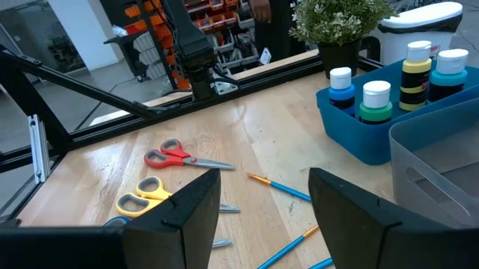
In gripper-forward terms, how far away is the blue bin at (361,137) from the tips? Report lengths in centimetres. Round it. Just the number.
18
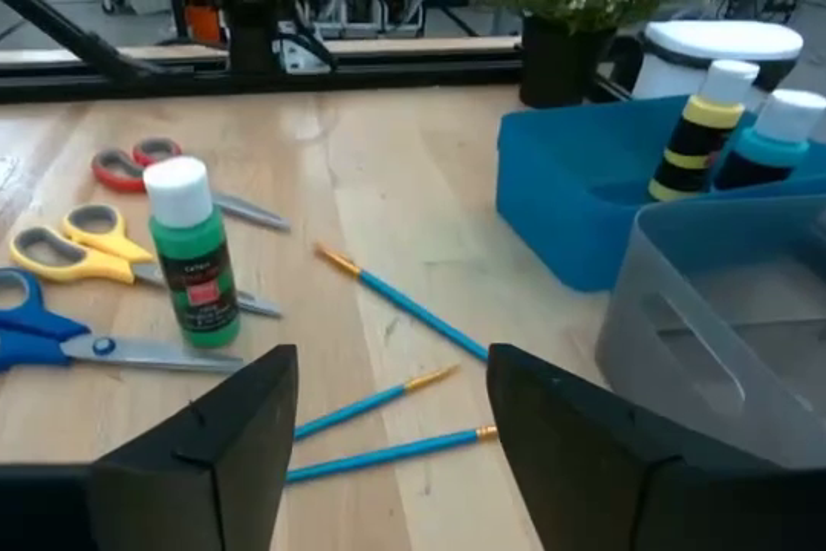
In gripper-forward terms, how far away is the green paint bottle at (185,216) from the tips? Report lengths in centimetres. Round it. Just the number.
12
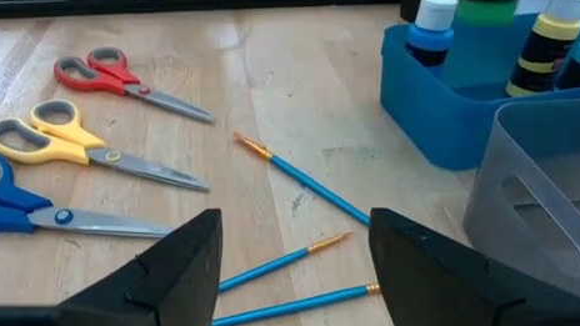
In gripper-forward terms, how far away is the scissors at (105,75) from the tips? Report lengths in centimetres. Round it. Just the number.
30
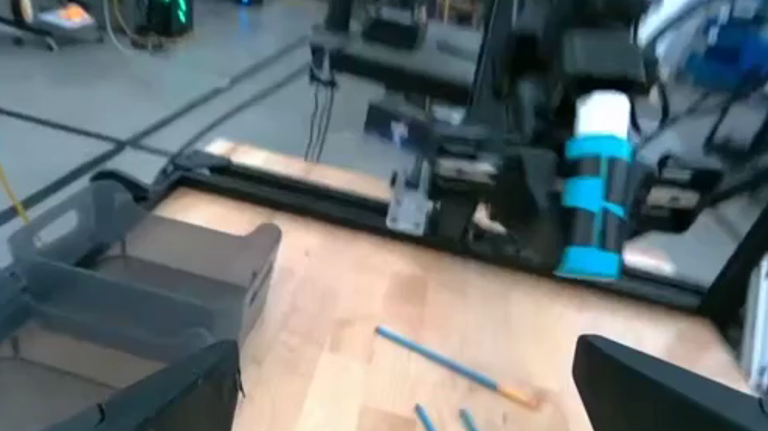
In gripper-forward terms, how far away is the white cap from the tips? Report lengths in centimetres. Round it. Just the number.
21
